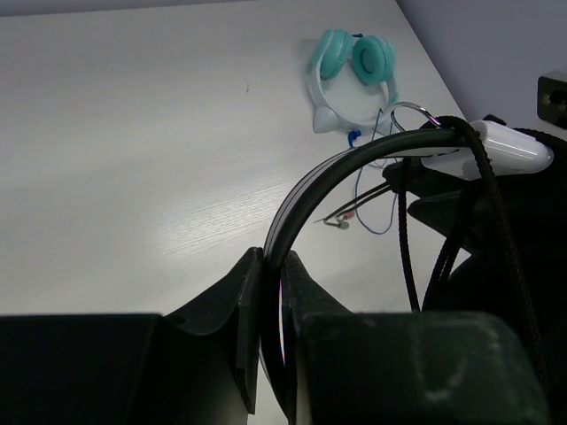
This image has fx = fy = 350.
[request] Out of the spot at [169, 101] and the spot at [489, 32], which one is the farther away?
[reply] As for the spot at [169, 101] and the spot at [489, 32], the farther away is the spot at [489, 32].
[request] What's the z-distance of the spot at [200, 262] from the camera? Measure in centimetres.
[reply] In this image, the depth of the spot at [200, 262] is roughly 47.4 cm.
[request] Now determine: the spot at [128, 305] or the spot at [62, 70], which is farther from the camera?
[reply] Comparing the spot at [128, 305] with the spot at [62, 70], the object at greater depth is the spot at [62, 70].
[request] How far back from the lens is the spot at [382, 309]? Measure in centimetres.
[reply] The estimated depth of the spot at [382, 309] from the camera is 53.9 cm.
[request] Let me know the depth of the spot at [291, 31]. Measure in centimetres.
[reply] The spot at [291, 31] is at a depth of 66.5 cm.
